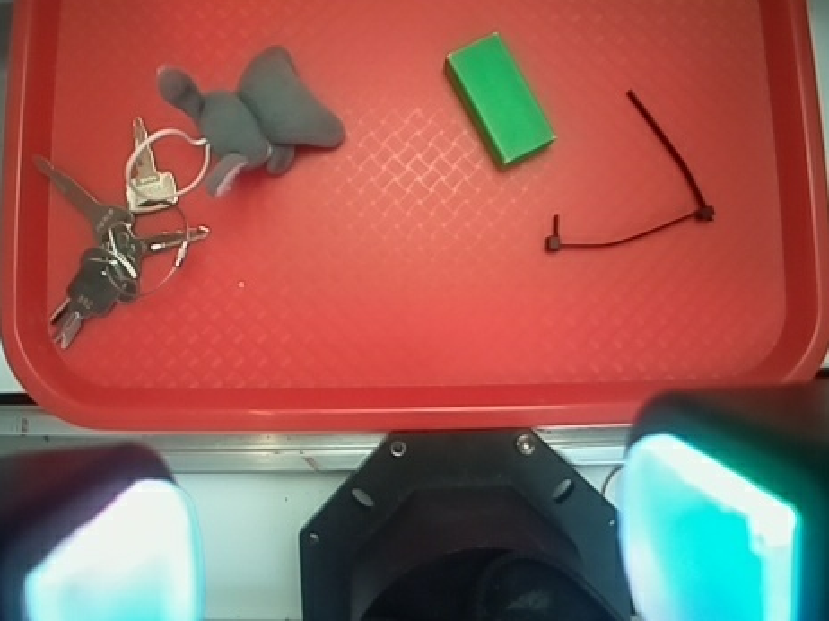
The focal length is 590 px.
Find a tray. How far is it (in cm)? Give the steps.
Pixel: (408, 395)
Edge pixels: (7, 138), (820, 129)
Span in pixels = √((820 − 7)² + (138 − 129)²) = 813 px
True span ≈ 40.3 cm
Depth = focal length × true span / span in pixels = 590 × 40.3 / 813 = 29.2 cm
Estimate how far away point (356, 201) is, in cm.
29.0
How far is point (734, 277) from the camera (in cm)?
29.2
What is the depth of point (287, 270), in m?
0.29
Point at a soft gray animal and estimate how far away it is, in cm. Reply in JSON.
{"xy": [250, 115], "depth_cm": 25.8}
